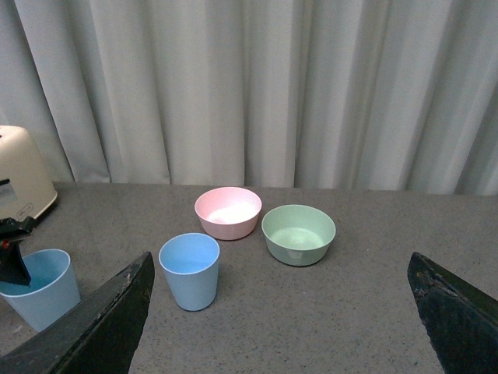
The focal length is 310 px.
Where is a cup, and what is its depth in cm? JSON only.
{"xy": [189, 257], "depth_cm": 44.3}
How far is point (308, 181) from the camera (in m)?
0.728
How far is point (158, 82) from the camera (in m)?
0.616
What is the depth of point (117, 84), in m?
0.583
